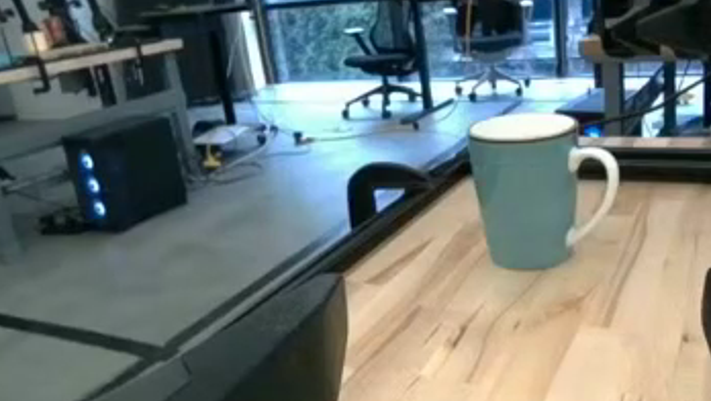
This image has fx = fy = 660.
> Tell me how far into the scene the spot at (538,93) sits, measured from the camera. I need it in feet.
14.8ft
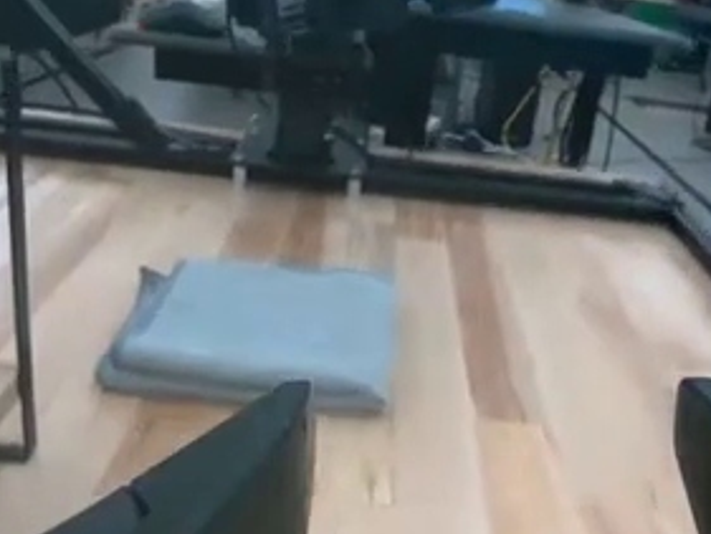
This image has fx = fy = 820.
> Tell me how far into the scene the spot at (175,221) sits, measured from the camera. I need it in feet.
2.2ft
